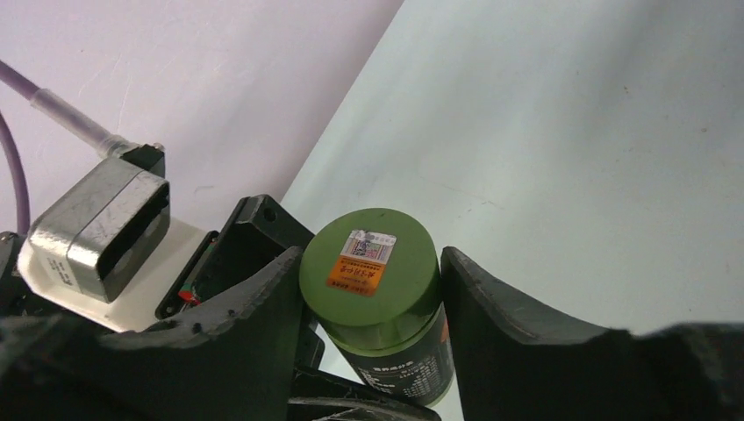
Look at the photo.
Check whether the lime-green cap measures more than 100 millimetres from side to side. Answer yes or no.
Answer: no
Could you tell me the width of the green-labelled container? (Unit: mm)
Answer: 41 millimetres
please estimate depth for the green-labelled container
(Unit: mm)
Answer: 123 millimetres
